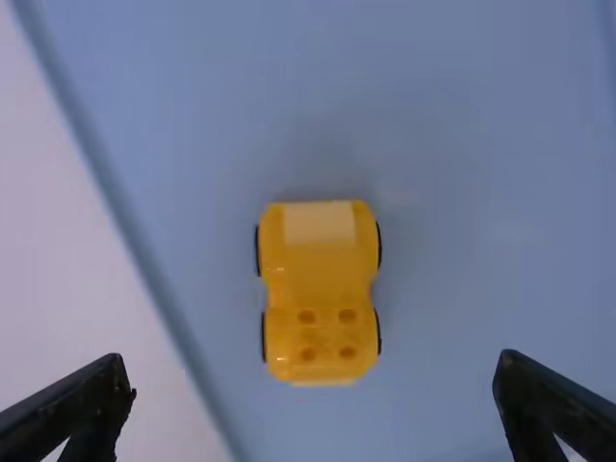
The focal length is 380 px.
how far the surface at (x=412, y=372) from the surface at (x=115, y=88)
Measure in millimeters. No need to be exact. 226
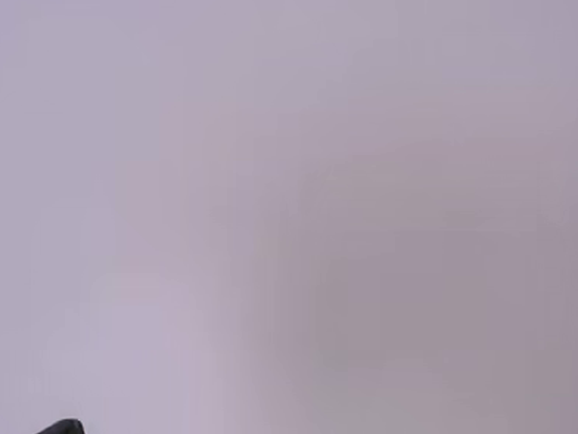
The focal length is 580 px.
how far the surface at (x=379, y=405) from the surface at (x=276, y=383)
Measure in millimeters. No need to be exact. 51
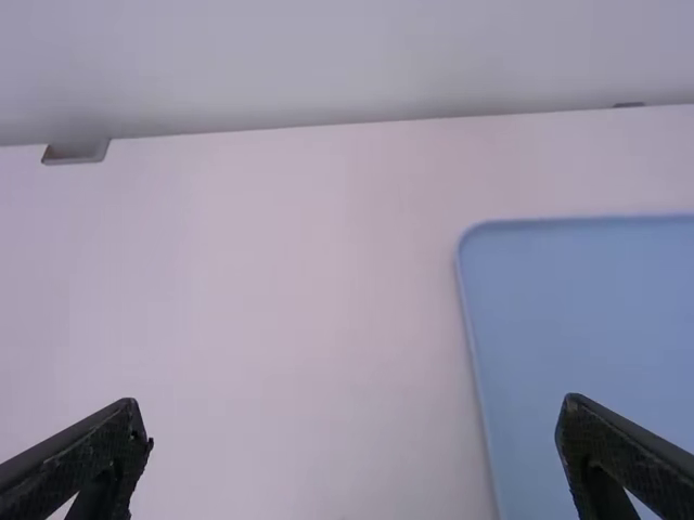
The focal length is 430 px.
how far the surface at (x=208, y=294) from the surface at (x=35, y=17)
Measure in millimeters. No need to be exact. 276
